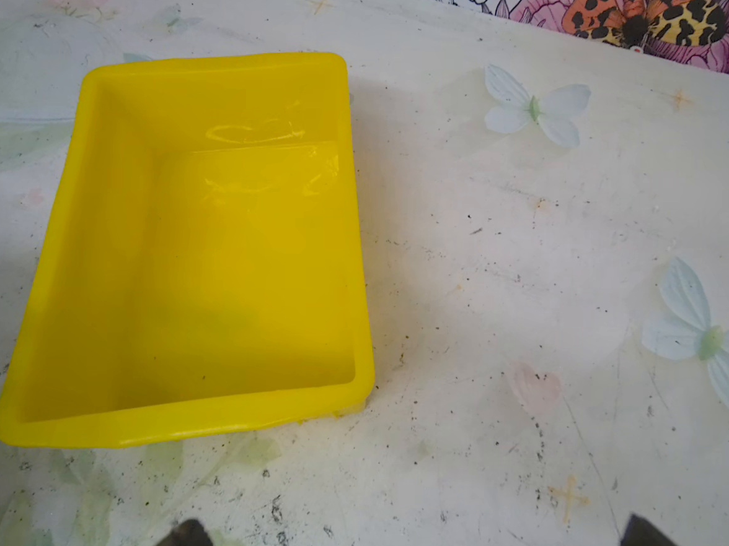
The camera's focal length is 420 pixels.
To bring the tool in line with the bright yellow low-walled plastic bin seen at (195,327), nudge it left.
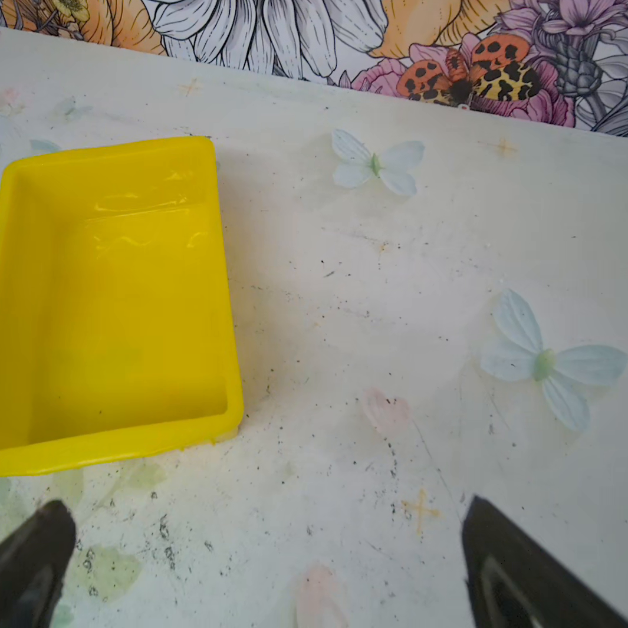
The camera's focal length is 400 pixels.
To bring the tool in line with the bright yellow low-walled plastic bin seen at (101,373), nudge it left.
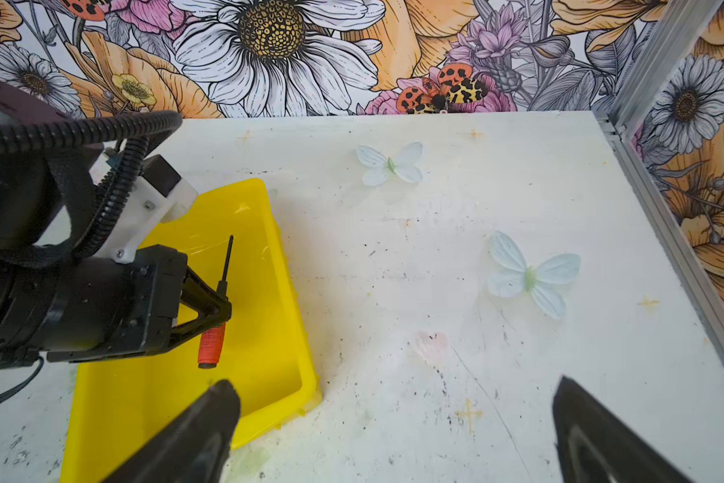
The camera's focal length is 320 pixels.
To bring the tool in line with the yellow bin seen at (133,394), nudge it left.
